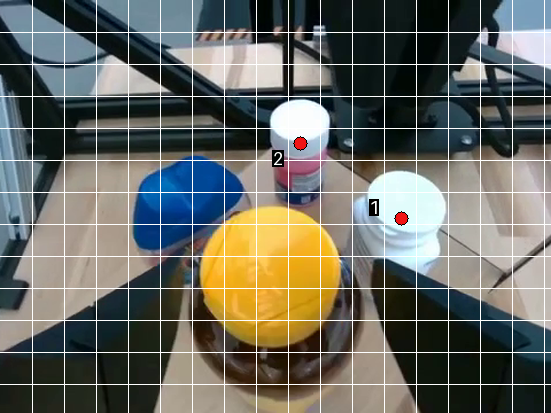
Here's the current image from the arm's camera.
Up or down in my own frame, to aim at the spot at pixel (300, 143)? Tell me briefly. Shift up, then it points at the spot at pixel (300, 143).
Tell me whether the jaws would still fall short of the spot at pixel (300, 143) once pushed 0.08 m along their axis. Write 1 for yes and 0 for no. 1
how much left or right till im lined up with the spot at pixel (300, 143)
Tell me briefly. About 0.024 m right.
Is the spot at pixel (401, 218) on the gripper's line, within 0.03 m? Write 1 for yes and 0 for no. 0
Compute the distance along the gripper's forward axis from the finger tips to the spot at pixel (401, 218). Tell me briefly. The spot at pixel (401, 218): 0.075 m.
